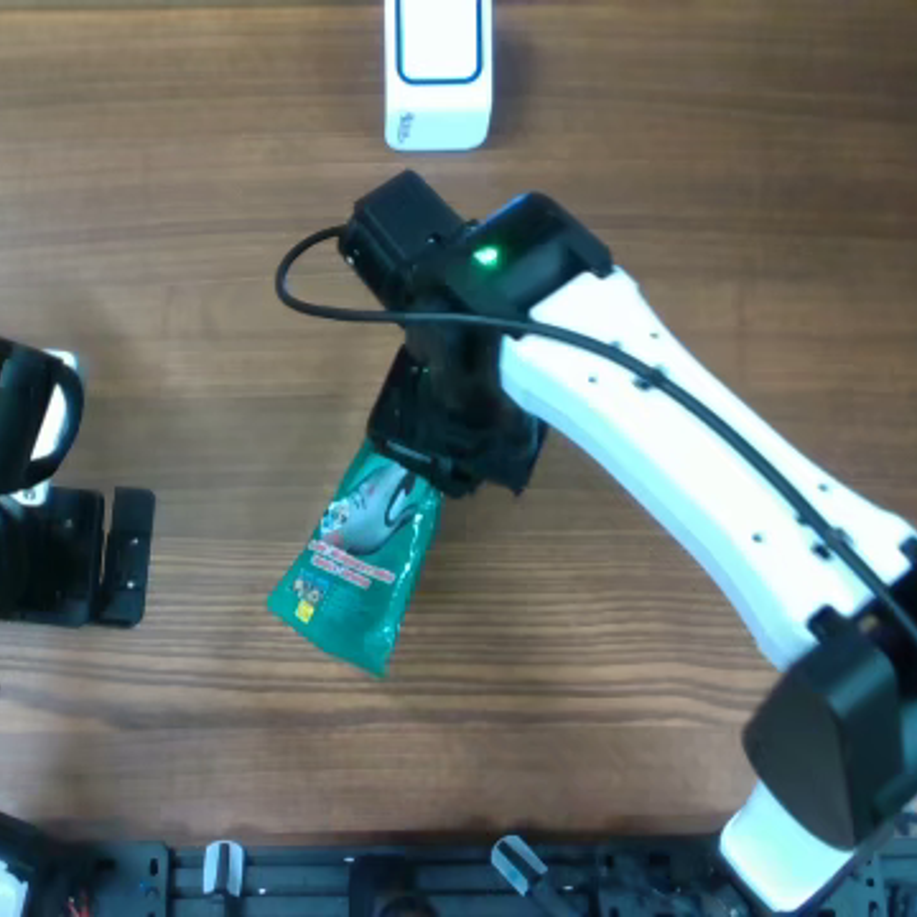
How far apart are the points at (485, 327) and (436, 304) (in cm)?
2.6
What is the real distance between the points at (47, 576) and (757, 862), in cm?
41.9
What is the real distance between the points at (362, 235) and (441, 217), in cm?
4.7
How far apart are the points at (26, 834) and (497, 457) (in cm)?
36.5
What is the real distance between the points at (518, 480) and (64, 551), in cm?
27.3
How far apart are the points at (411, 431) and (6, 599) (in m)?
0.273
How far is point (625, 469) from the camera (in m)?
0.502
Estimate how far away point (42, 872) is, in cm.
68.7
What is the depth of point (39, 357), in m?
0.446
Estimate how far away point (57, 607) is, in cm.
54.1
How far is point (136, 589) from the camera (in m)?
0.559
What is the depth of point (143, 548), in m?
0.559
